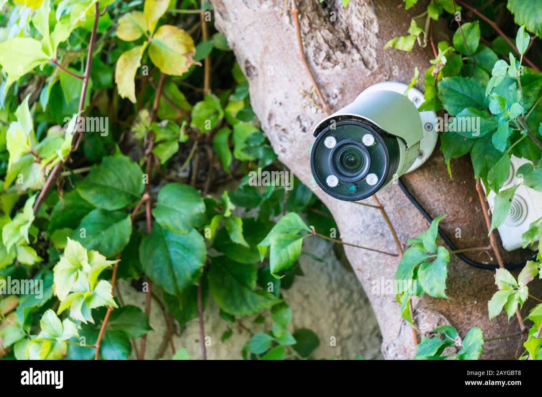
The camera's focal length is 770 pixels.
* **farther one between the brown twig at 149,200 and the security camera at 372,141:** the brown twig
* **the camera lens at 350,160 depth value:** 579 mm
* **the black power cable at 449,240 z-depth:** 652 mm
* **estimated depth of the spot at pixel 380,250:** 675 mm
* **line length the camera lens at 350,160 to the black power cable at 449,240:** 134 mm
